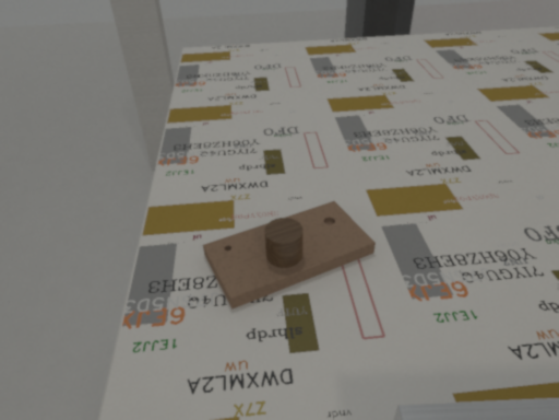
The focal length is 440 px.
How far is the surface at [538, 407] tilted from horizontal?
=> Approx. 0°.
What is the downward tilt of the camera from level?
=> Approx. 39°.
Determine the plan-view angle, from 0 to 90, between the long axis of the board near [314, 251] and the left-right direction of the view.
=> Approx. 26°.
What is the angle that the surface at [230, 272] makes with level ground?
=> Approx. 0°.
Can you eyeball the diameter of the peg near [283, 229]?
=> Approx. 3 centimeters.
